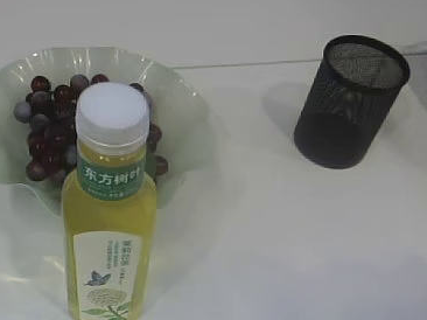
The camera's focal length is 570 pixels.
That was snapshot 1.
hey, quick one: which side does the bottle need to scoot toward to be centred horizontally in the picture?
Right.
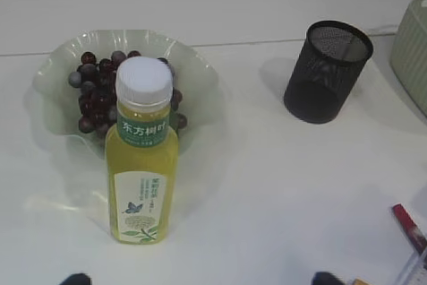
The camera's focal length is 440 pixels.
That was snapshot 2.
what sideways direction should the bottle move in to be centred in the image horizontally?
Right.
